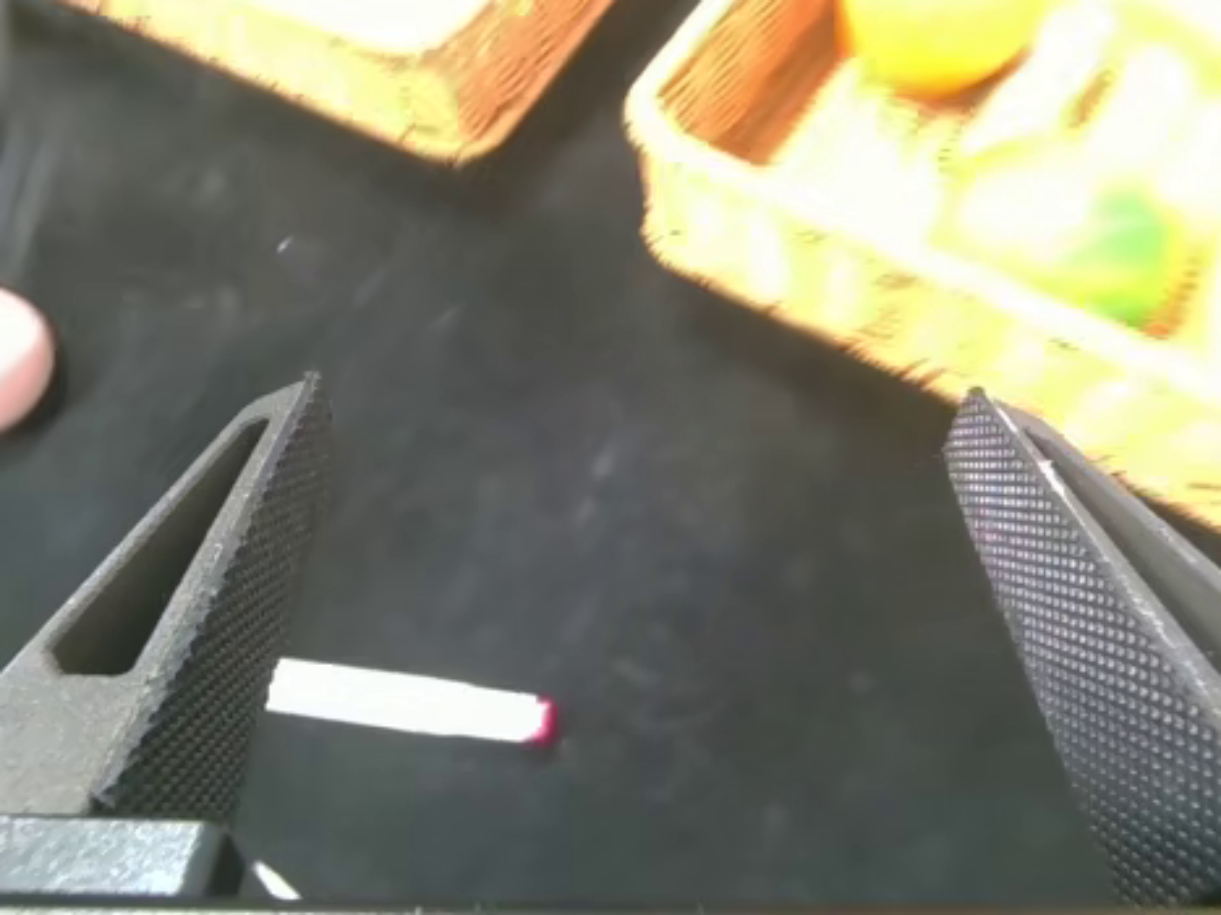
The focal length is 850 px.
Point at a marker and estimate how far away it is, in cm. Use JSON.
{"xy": [317, 691], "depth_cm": 29.9}
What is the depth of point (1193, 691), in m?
0.08
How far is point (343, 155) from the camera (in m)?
0.41
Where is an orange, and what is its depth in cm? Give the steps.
Pixel: (934, 27)
Edges: (843, 35), (1034, 35)
Apparent span = 1034 - 843 = 191 px
Physical span: about 6.8 cm
Distance = focal length * physical span / apparent span = 850 * 6.8 / 191 = 30.3 cm
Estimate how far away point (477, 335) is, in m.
0.35
